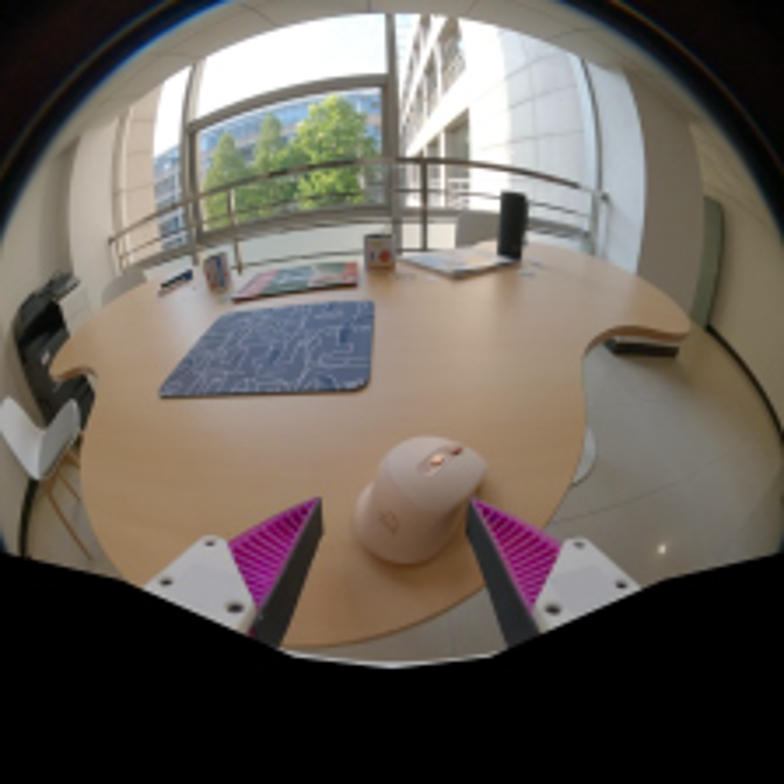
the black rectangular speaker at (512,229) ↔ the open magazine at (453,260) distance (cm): 25.1
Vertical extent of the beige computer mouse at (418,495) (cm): 4.4
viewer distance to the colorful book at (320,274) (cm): 65.7
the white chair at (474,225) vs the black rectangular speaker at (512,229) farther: white chair
